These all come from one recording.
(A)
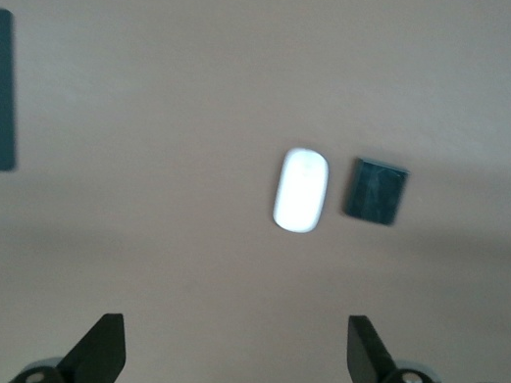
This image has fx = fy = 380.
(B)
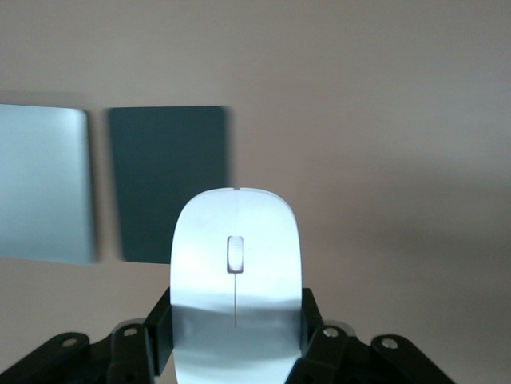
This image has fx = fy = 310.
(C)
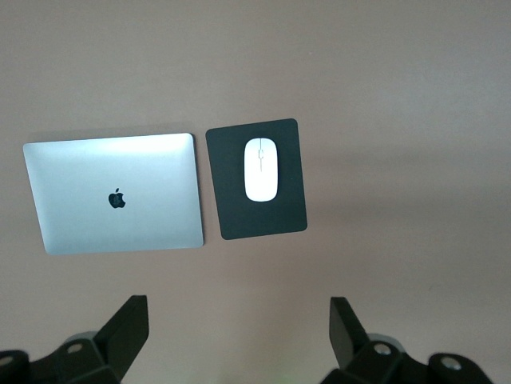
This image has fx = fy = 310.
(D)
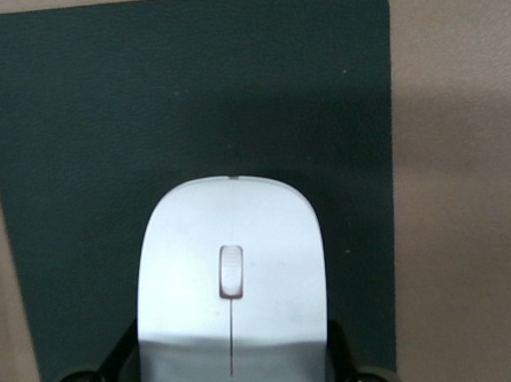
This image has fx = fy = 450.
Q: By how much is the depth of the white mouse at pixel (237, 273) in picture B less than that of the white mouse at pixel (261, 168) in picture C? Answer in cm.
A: 40.3cm
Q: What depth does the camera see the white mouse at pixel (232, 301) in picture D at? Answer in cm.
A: About 13.8cm
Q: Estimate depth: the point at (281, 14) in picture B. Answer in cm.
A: About 34.3cm
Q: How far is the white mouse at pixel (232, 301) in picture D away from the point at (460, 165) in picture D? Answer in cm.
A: About 11.0cm
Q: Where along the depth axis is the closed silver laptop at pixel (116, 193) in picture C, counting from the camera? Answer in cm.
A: About 56.4cm
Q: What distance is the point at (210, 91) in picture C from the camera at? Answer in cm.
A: About 53.4cm
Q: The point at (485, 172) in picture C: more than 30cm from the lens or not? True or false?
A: True
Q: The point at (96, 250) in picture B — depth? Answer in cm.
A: About 43.0cm
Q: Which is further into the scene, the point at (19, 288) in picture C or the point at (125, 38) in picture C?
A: The point at (19, 288) in picture C
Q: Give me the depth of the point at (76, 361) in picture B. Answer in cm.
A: About 10.0cm
